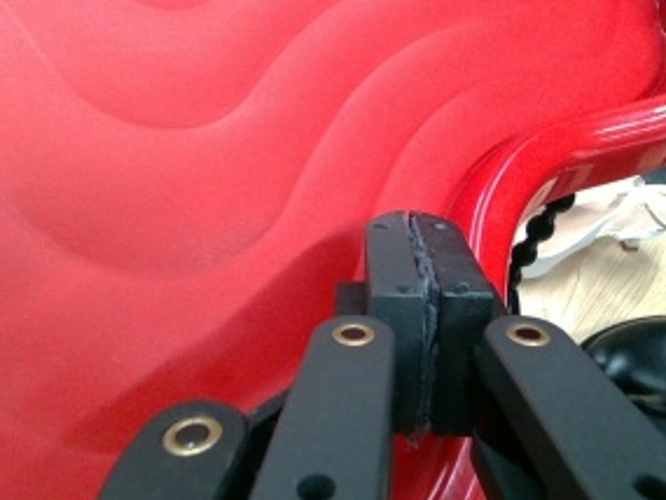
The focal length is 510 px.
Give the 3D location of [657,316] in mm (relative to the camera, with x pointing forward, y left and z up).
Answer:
(428, -284, -58)

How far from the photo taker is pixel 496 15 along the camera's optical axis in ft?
0.505

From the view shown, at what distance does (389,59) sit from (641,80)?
0.098 metres

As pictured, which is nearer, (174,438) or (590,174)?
(174,438)

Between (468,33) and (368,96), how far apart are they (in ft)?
0.139

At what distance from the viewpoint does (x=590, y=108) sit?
15.8 centimetres

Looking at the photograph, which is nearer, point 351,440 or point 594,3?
point 351,440

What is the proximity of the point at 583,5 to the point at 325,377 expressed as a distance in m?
0.166

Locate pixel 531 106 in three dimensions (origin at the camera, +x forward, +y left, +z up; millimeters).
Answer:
(149, -60, 43)

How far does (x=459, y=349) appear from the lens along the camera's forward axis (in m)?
0.081

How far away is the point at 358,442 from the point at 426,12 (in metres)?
0.128

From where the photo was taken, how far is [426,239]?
0.096 meters

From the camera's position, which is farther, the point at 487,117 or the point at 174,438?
the point at 487,117

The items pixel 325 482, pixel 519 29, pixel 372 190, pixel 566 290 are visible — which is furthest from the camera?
pixel 566 290

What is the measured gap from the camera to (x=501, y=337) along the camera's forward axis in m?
0.072

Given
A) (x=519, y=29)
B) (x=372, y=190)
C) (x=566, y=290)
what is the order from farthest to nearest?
(x=566, y=290)
(x=519, y=29)
(x=372, y=190)

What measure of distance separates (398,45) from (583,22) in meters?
0.074

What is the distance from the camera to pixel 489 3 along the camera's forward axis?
15.3 cm

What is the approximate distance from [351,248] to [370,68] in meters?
0.053

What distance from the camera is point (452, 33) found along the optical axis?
14.7 cm

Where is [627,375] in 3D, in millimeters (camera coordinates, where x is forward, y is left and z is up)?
(385, -231, -98)

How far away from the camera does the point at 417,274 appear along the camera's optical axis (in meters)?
0.085

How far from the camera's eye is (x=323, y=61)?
13.0 centimetres
